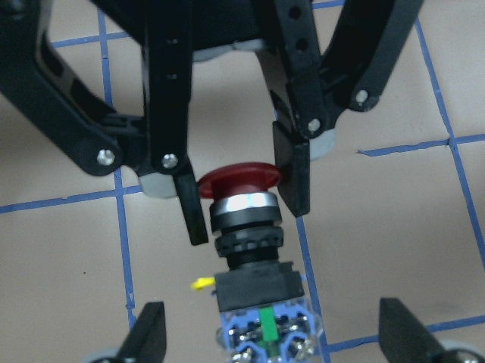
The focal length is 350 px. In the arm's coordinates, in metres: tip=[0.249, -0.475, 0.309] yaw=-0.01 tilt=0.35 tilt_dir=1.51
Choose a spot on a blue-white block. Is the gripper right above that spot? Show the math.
Blue-white block: pixel (267, 330)
Spot straight below the gripper: (270, 308)
Offset right in the image ≈ -0.004 m
Offset up in the image ≈ -0.004 m
Image right, in the arm's axes = (cos(yaw), sin(yaw)) = (cos(-0.01), sin(-0.01)) = (1.000, -0.010)
Image up, in the arm's axes = (-sin(yaw), cos(yaw)) = (0.010, 1.000)
Move = offset right × image right + offset up × image up = -0.004 × (1.000, -0.010) + (-0.004) × (0.010, 1.000) = (-0.004, -0.004) m
New position = tip + move = (0.249, -0.475) + (-0.004, -0.004) = (0.245, -0.479) m
Length of the move = √((-0.004)² + (-0.004)²) = 0.006 m
Lined up (within 0.02 m)? 0.006 < 0.02, so yes
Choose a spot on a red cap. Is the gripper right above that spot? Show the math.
Red cap: pixel (239, 178)
Spot straight below the gripper: (270, 308)
Offset right in the image ≈ -0.014 m
Offset up in the image ≈ 0.053 m
Image right, in the arm's axes = (cos(yaw), sin(yaw)) = (cos(-0.01), sin(-0.01)) = (1.000, -0.010)
Image up, in the arm's axes = (-sin(yaw), cos(yaw)) = (0.010, 1.000)
Move = offset right × image right + offset up × image up = -0.014 × (1.000, -0.010) + 0.053 × (0.010, 1.000) = (-0.013, 0.053) m
New position = tip + move = (0.249, -0.475) + (-0.013, 0.053) = (0.236, -0.422) m
Length of the move = √((-0.013)² + 0.053²) = 0.055 m
Lined up (within 0.02 m)? 0.055 ≥ 0.02, so no
